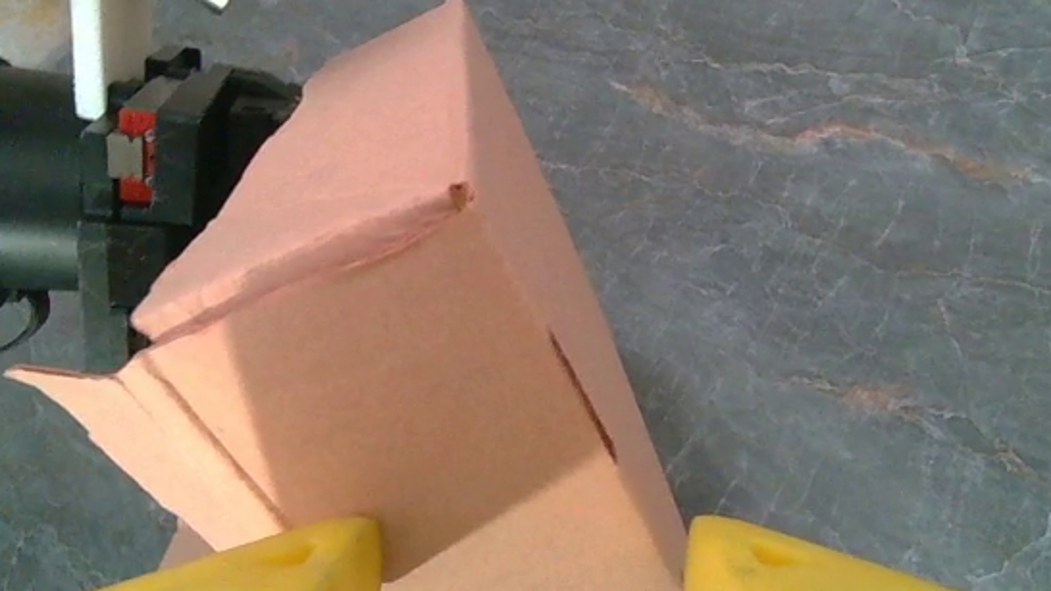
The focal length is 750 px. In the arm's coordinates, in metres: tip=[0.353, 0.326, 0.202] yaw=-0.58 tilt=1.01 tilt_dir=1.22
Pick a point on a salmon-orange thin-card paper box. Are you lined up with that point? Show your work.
Salmon-orange thin-card paper box: pixel (382, 337)
Spot straight below the gripper: (532, 552)
Offset right in the image ≈ -0.007 m
Offset up in the image ≈ 0.017 m
Image right, in the arm's axes = (cos(yaw), sin(yaw)) = (cos(-0.58), sin(-0.58)) = (0.836, -0.548)
Image up, in the arm's axes = (-sin(yaw), cos(yaw)) = (0.548, 0.836)
Move = offset right × image right + offset up × image up = -0.007 × (0.836, -0.548) + 0.017 × (0.548, 0.836) = (0.003, 0.018) m
Target = tip + move = (0.353, 0.326) + (0.003, 0.018) = (0.356, 0.344) m
Distance to move = √(0.003² + 0.018²) = 0.018 m
Lined up (within 0.02 m)? 0.018 < 0.02, so yes
